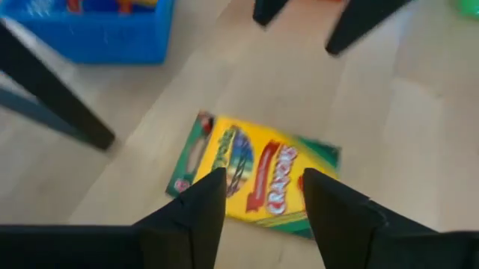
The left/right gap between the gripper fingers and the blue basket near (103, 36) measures 12 centimeters to the left.
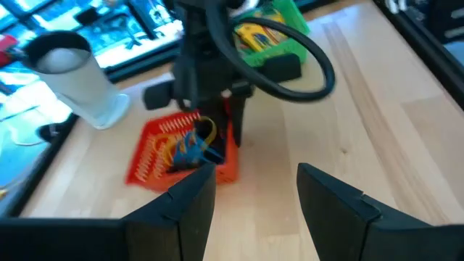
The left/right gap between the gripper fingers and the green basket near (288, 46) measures 7 centimeters to the right.
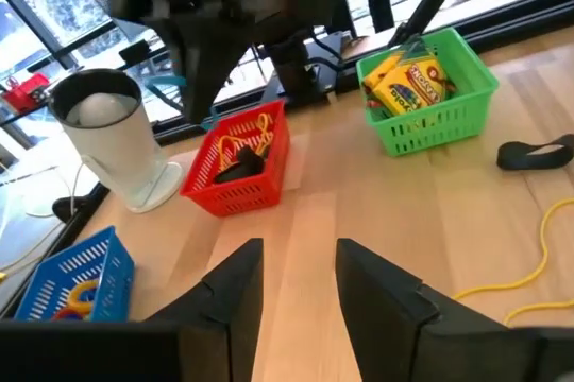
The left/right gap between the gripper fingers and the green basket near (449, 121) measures 16 centimeters to the right.
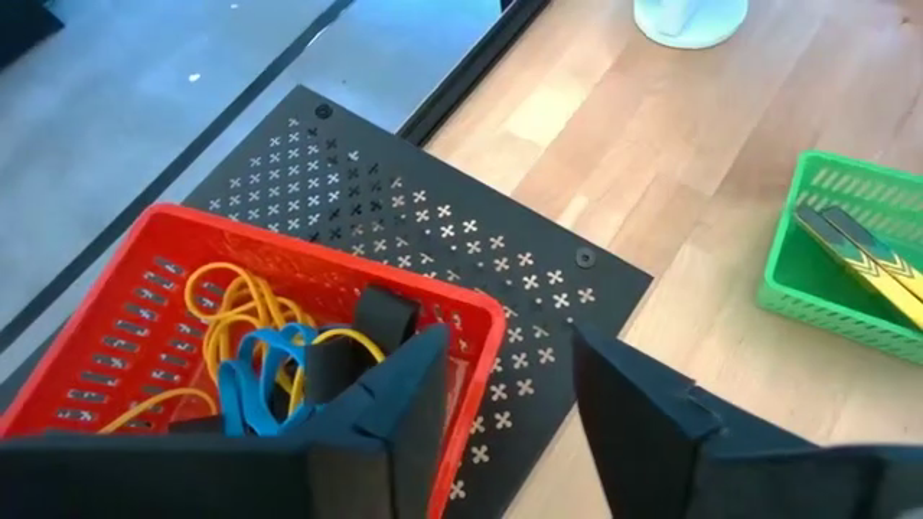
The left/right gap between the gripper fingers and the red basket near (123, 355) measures 15 centimeters to the left.
